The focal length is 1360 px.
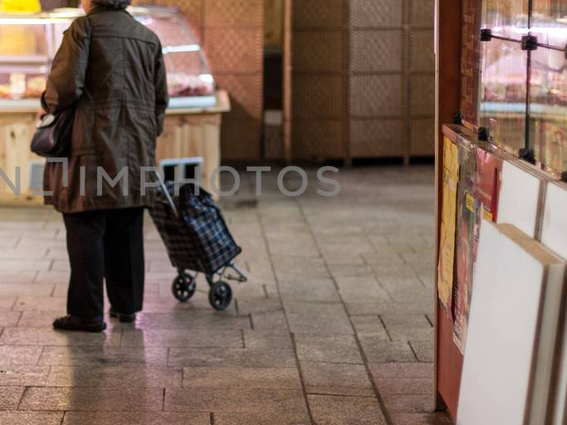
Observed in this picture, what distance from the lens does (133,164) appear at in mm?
6577

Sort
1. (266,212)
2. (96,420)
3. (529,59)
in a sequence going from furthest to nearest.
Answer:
(266,212), (96,420), (529,59)

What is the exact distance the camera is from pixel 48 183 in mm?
6680

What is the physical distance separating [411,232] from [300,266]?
155cm

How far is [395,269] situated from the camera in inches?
333

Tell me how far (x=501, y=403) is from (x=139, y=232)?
3.72 m

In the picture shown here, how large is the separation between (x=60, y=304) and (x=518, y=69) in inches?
144

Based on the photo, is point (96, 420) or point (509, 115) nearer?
point (509, 115)

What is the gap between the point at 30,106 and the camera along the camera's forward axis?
975 centimetres

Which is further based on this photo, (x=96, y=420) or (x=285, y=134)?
(x=285, y=134)

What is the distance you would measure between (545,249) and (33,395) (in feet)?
9.37

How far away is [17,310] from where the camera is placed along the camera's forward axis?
7055mm

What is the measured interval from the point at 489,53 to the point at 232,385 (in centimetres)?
195

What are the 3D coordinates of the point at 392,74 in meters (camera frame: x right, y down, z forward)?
(1.06, -1.36, 13.44)

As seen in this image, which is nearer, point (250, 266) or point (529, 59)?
point (529, 59)

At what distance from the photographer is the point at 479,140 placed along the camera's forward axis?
4763 mm

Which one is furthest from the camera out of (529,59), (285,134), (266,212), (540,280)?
(285,134)

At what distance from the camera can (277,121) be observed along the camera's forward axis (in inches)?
529

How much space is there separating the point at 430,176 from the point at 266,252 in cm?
430

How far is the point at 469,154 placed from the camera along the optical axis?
15.7 feet

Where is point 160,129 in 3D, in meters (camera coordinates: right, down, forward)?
(-0.62, -0.42, 6.82)

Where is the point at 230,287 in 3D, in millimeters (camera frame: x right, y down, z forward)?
(-295, 416, 7534)

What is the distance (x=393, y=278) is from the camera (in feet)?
26.8
